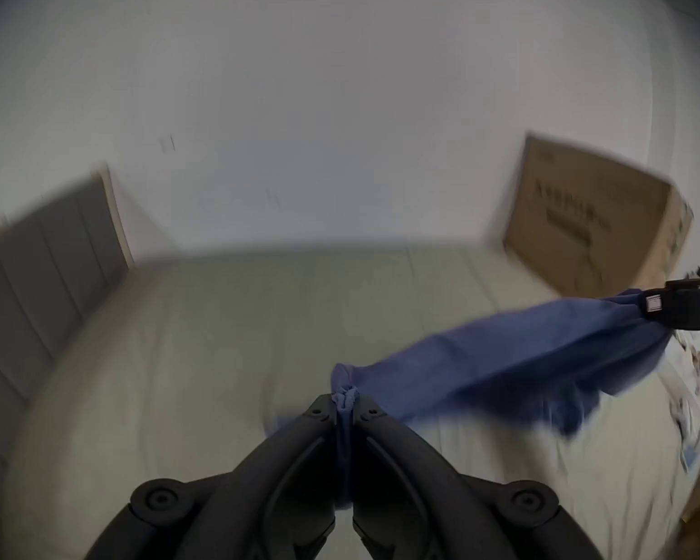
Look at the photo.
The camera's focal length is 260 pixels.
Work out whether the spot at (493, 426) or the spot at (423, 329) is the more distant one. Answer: spot at (423, 329)
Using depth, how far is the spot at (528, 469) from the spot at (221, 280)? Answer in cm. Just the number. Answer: 75.8
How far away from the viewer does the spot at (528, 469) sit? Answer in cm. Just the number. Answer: 24.4
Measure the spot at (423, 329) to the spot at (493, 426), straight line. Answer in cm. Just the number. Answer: 24.1
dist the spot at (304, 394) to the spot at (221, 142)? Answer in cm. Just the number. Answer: 71.9
